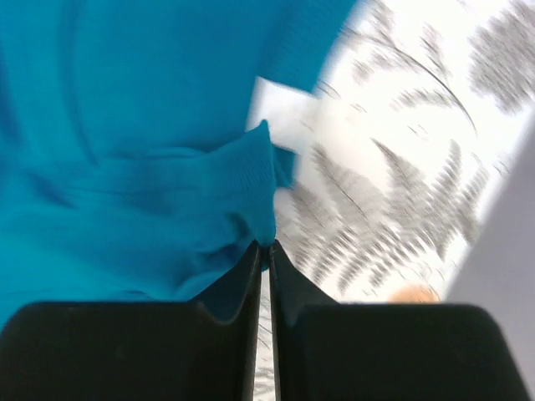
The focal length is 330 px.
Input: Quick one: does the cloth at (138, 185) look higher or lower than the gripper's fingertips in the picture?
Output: Higher.
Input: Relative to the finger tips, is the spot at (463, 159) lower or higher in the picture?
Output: Higher.
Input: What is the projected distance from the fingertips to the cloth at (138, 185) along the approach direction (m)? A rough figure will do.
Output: 0.03
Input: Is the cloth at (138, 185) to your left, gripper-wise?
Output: Yes.
